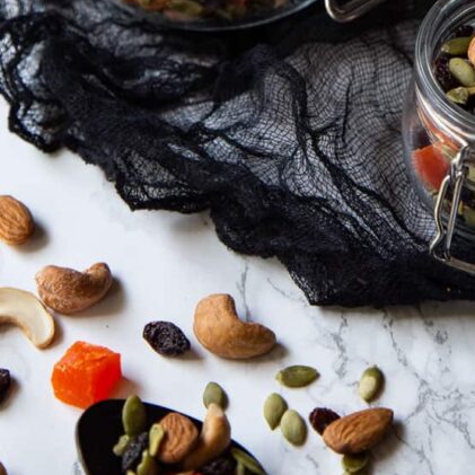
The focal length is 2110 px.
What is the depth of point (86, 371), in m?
0.660
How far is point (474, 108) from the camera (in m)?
0.669
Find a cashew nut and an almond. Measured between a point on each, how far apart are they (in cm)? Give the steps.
Cashew nut: at (229, 330), depth ≈ 66.4 cm
Almond: at (358, 430), depth ≈ 64.6 cm
Difference in the image plane ≈ 5.0 cm
Depth difference = 66.4 − 64.6 = 1.8 cm
Distance = √(difference in the image plane² + depth difference²) = √(5.0² + 1.8²) = 5.3 cm
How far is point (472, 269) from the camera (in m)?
0.656
